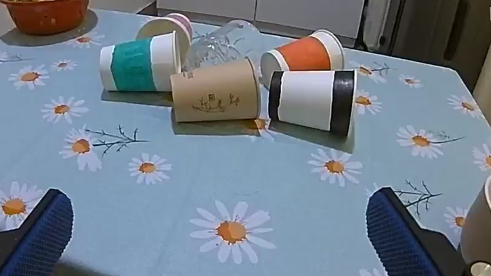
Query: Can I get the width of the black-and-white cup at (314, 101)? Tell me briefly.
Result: It measures about 0.062 metres.
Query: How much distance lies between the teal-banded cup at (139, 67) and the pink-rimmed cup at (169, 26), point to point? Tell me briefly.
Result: Best guess: 0.084 metres.
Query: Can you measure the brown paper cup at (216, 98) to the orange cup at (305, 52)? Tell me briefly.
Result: Around 0.145 metres.
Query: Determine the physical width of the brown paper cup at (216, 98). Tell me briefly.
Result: Around 0.058 metres, I'd say.
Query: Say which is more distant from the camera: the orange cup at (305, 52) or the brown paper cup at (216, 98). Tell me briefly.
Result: the orange cup
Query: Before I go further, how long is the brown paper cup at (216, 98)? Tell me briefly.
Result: My estimate is 0.087 metres.
